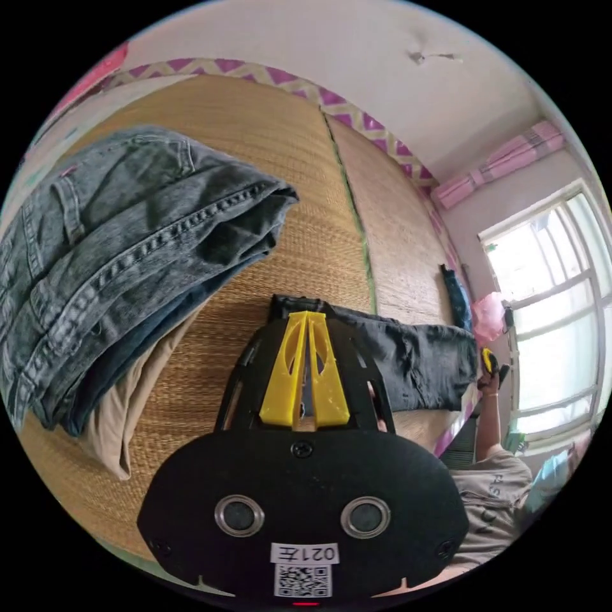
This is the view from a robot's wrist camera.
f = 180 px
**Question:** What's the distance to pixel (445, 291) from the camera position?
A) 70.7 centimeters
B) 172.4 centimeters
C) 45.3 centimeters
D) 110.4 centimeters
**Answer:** D

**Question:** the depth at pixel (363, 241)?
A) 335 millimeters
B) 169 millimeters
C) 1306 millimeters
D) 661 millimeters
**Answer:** D

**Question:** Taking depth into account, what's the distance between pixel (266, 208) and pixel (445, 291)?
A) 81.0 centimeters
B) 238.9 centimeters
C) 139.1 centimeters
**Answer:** C

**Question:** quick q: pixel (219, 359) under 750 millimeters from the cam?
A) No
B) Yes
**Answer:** B

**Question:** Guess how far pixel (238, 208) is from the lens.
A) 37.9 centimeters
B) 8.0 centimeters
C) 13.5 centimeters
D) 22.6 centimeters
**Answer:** D

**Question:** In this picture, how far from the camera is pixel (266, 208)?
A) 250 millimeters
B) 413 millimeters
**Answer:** A

